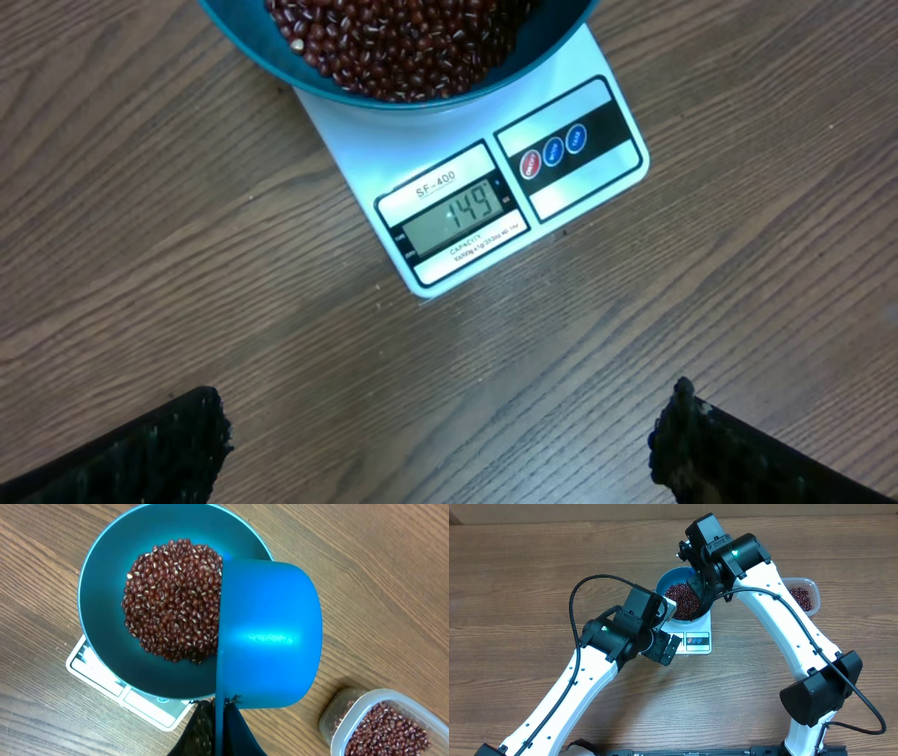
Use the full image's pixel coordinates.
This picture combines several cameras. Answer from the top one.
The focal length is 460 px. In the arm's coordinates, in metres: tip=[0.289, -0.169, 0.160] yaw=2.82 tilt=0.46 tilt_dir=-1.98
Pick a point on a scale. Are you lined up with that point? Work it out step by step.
Scale: at (563, 77)
Going straight down, the gripper lands at: (436, 314)
Gap right in the image ≈ 0.065 m
Gap up in the image ≈ 0.129 m
Image right, in the arm's axes = (cos(yaw), sin(yaw)) = (cos(2.82), sin(2.82)) = (-0.949, 0.316)
Image up, in the arm's axes = (-sin(yaw), cos(yaw)) = (-0.316, -0.949)
Move = gap right * image right + gap up * image up = 0.065 * (-0.949, 0.316) + 0.129 * (-0.316, -0.949) = (-0.102, -0.102) m
New position = tip + move = (0.289, -0.169) + (-0.102, -0.102) = (0.187, -0.271) m
Distance to move = sqrt((-0.102)^2 + (-0.102)^2) = 0.144 m
Lined up (within 0.02 m)? 0.144 >= 0.02, so no
